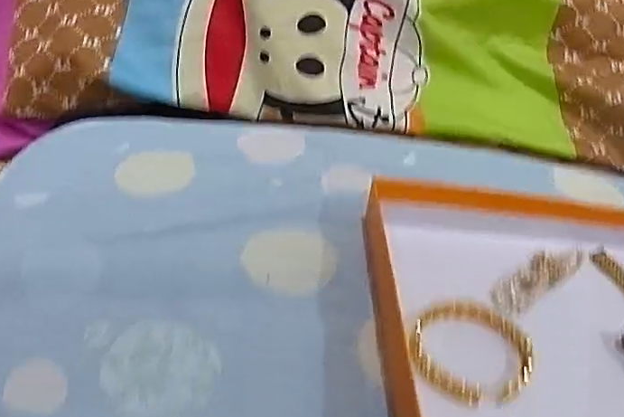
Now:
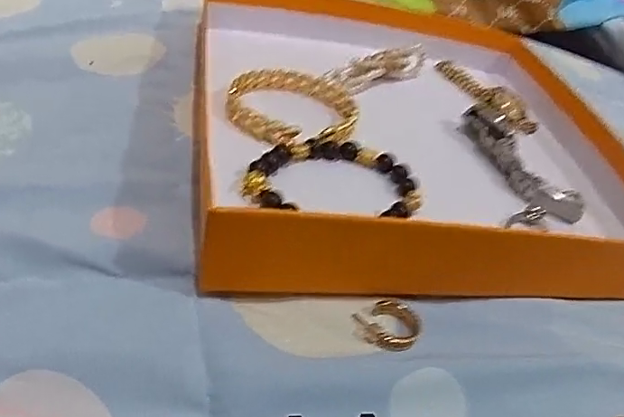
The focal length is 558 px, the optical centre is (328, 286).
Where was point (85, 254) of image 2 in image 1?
out of view
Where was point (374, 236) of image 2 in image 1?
out of view
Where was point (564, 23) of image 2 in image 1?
out of view
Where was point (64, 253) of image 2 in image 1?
out of view
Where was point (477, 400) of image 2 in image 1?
out of view
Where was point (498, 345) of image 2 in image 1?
out of view
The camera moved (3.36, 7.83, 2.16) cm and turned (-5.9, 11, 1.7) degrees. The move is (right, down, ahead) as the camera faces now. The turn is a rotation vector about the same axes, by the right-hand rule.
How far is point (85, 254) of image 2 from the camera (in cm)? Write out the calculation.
Same point in image 1: out of view, so can't triangulate
Depth: about 16.2 cm
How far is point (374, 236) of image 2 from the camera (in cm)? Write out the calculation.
Same point in image 1: out of view, so can't triangulate
Depth: about 15.4 cm
